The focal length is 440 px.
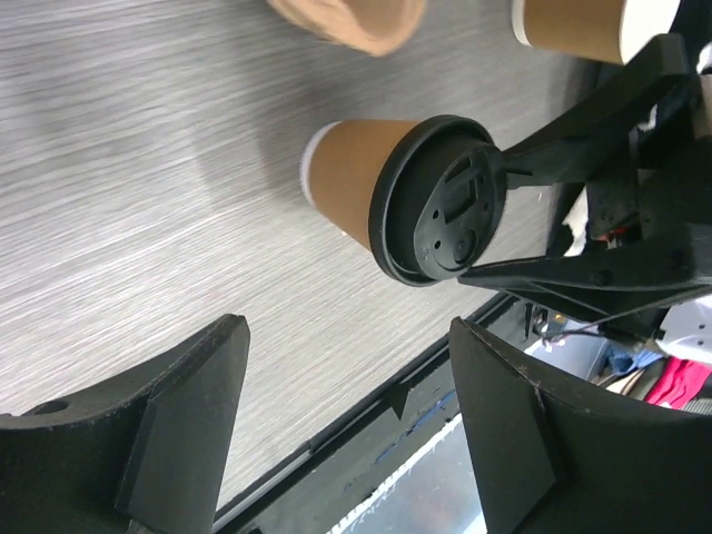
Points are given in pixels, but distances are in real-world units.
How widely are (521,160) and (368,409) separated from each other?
294mm

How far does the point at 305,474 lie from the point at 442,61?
1.188ft

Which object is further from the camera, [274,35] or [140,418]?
[274,35]

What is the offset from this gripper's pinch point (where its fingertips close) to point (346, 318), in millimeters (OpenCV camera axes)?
(-5, 21, 201)

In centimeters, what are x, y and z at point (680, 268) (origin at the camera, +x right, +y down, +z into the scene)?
(12.3, 0.0, 16.4)

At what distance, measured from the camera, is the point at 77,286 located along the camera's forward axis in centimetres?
21.0

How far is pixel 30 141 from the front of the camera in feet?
0.583

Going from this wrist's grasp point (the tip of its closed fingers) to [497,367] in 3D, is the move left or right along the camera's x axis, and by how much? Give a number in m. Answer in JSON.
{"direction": "right", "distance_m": 0.035}

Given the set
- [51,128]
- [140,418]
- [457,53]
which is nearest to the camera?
[140,418]

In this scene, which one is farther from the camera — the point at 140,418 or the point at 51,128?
the point at 51,128

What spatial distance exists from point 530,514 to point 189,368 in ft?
0.247

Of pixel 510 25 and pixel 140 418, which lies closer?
pixel 140 418

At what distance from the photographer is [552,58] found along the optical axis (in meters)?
0.406

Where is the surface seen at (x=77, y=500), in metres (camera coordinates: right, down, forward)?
(-0.039, 0.032, 0.061)

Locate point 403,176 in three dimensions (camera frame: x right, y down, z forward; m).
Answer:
(0.021, -0.042, 0.199)

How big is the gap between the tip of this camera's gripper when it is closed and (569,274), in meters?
0.120

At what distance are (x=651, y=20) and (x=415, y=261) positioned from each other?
263mm

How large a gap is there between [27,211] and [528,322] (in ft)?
1.840

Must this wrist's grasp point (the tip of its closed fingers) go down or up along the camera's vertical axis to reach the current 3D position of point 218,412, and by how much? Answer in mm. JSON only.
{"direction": "down", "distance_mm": 20}

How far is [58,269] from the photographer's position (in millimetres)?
202

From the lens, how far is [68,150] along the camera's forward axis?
18.7cm

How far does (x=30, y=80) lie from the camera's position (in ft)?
0.560

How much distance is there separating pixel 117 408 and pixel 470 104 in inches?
13.75

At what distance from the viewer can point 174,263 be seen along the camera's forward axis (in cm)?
23.8

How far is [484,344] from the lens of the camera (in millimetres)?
111

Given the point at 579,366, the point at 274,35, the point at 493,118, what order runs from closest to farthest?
the point at 274,35, the point at 493,118, the point at 579,366

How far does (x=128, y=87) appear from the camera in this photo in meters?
0.193
